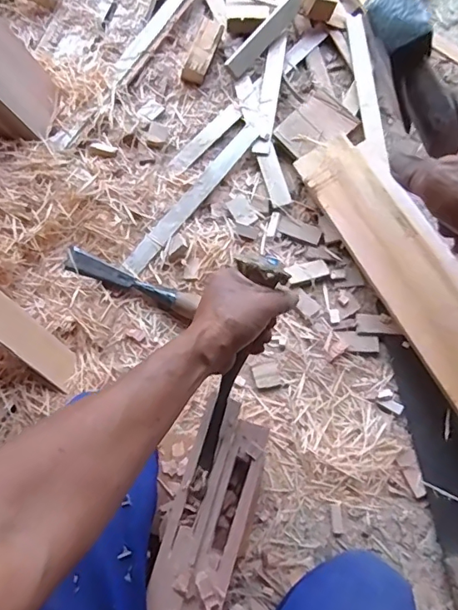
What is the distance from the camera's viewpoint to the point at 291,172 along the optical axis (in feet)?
2.757

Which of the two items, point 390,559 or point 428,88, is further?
point 390,559

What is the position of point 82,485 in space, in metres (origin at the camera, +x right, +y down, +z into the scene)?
(-0.096, 0.117, 0.319)

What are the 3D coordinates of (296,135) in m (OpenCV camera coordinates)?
(0.115, -0.291, 0.840)

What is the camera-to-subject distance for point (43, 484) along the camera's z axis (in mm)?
303

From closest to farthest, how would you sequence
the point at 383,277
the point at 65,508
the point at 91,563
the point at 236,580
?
the point at 65,508, the point at 91,563, the point at 236,580, the point at 383,277

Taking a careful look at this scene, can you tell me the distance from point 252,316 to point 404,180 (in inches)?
7.23

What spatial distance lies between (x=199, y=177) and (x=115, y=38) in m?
0.351

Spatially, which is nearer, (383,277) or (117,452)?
(117,452)

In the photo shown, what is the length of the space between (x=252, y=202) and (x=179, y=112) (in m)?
0.230

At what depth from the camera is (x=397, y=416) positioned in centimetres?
72.5

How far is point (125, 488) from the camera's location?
1.150 ft

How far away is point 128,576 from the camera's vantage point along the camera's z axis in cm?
47.0

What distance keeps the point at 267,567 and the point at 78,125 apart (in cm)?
74.6

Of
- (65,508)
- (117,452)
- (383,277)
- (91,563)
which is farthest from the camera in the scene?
(383,277)

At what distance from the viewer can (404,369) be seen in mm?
755

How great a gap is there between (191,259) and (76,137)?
11.86 inches

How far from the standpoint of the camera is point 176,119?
0.872 meters

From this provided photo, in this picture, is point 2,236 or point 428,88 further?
point 2,236

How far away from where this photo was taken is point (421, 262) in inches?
28.63

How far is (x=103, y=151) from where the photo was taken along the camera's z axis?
2.724 feet

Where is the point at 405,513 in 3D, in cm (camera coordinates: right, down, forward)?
(23.5, 27.8, 69.0)

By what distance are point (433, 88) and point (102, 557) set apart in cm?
47.0
